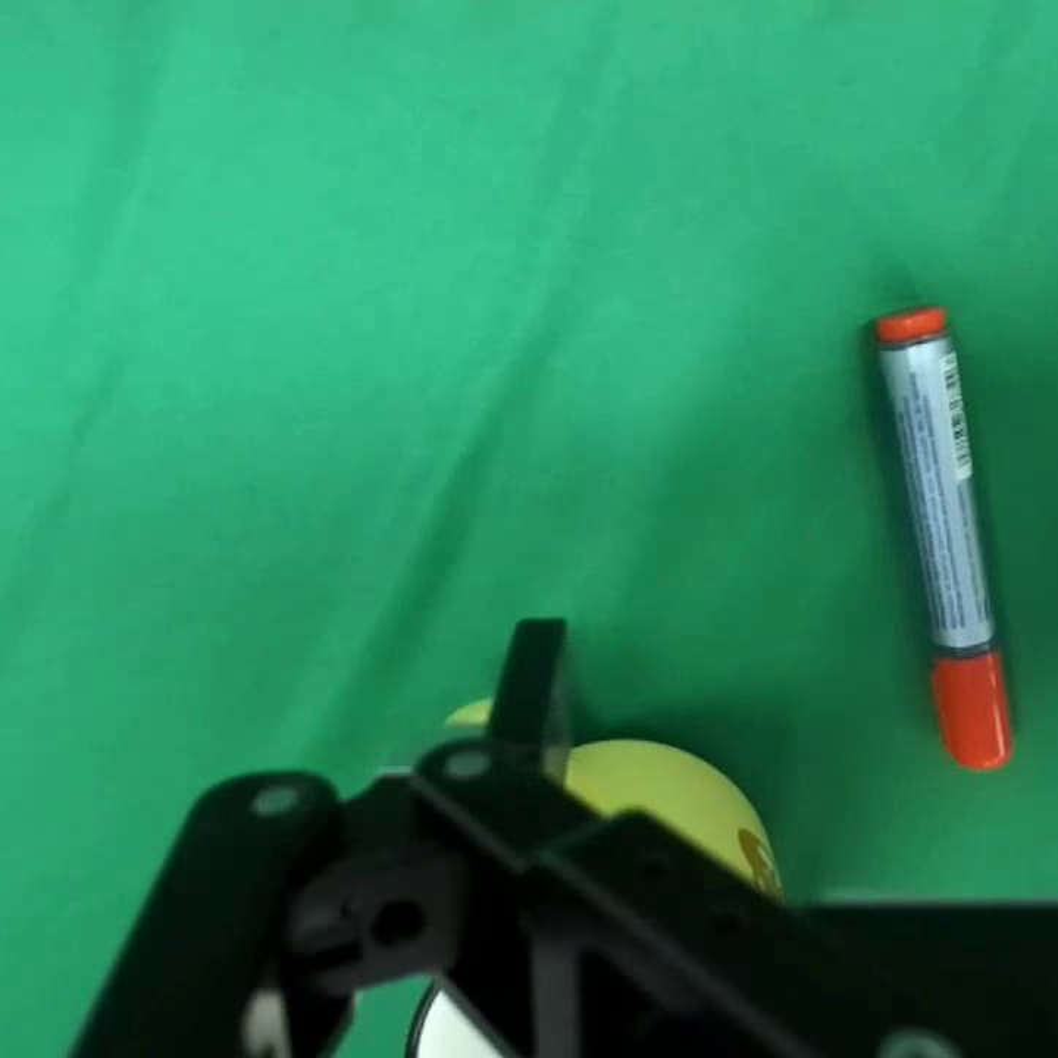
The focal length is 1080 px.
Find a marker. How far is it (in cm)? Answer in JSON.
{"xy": [914, 332], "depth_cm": 26.5}
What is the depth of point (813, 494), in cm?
29.1
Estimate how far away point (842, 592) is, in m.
0.298
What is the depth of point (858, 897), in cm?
32.5
